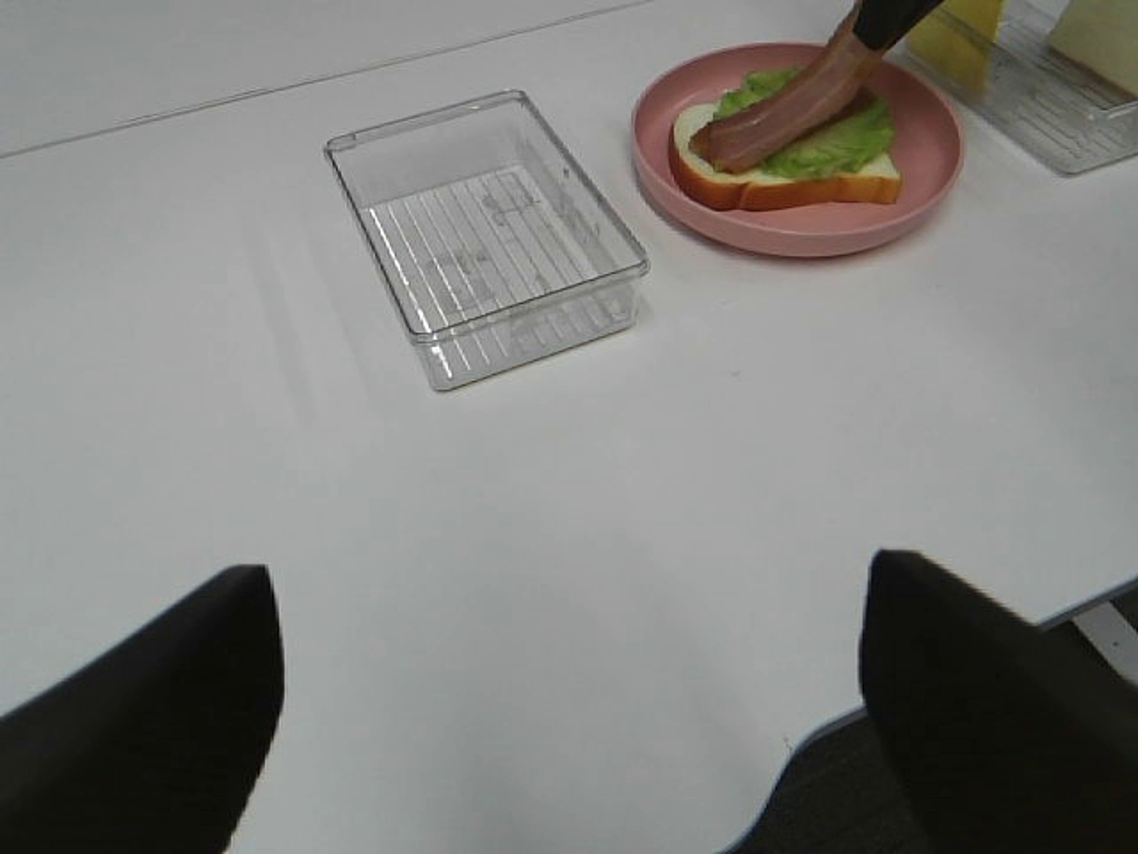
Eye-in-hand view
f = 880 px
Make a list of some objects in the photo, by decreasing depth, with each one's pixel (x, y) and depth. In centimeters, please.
1. yellow cheese slice: [959, 54]; 61.8 cm
2. pink plate: [927, 150]; 56.7 cm
3. clear plastic basket: [1071, 120]; 55.8 cm
4. green lettuce leaf: [850, 143]; 55.4 cm
5. bread slice: [879, 182]; 54.2 cm
6. clear plastic basket: [495, 251]; 54.2 cm

